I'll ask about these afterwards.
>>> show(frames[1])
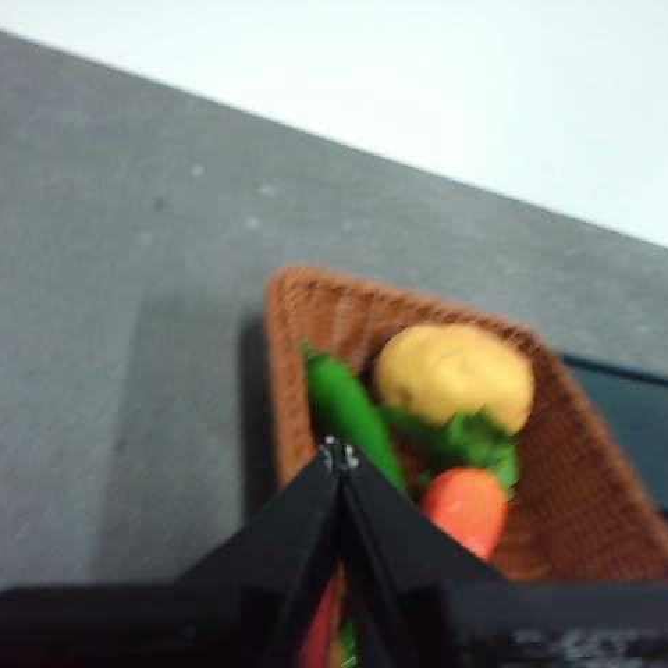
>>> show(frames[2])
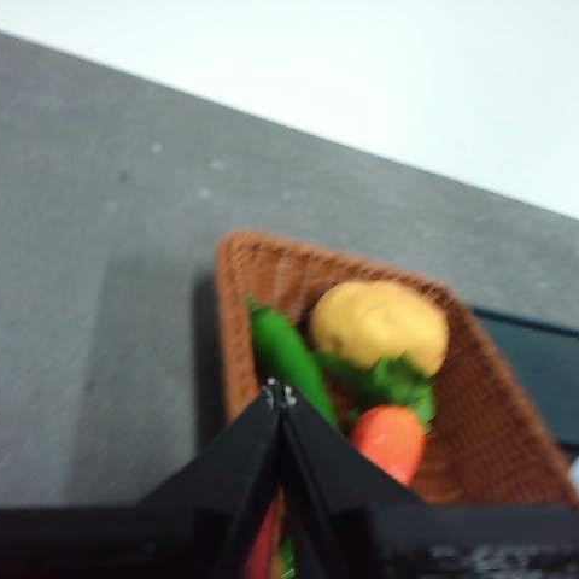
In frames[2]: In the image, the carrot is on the right.
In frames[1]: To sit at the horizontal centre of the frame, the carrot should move left.
